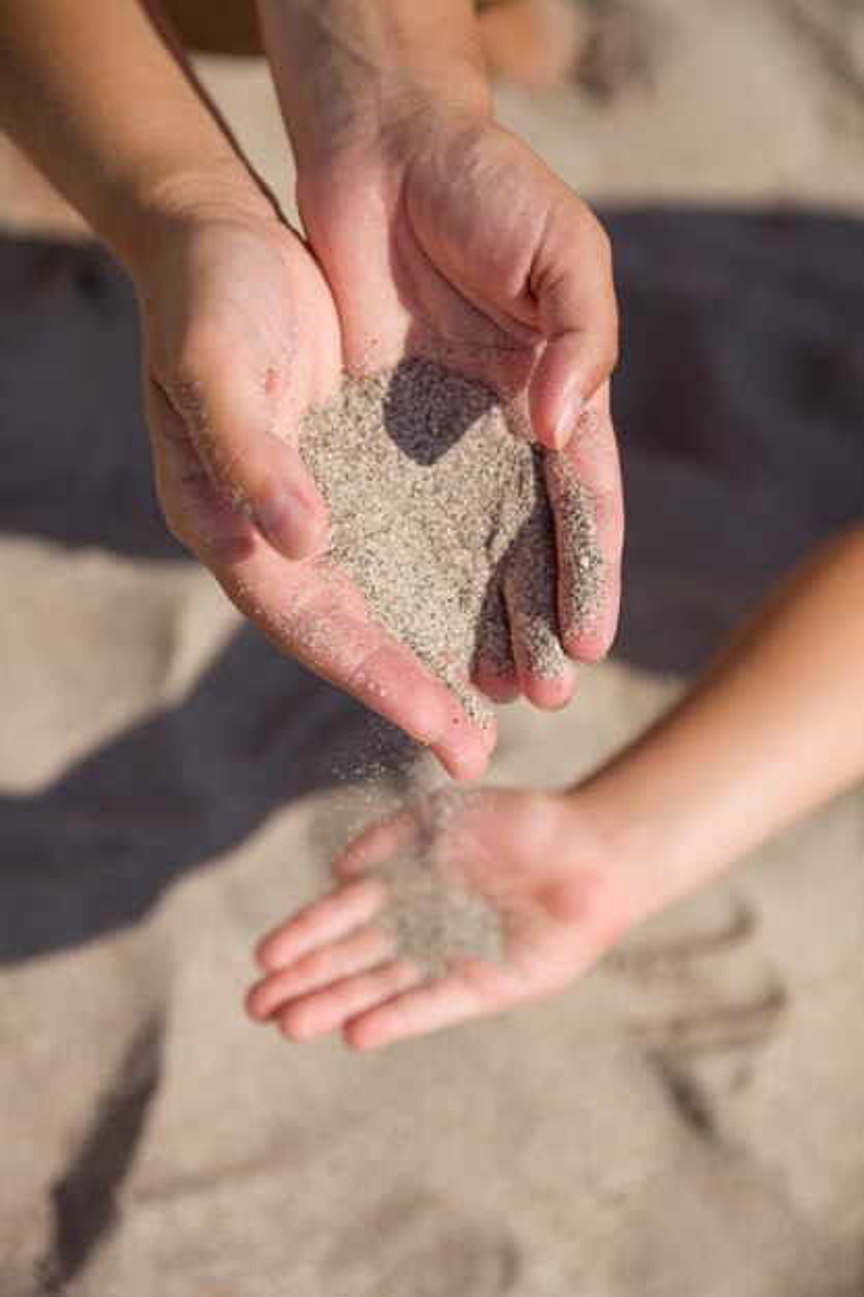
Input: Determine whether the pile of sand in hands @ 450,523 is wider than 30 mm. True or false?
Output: True.
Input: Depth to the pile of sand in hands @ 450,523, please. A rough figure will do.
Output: 23 in.
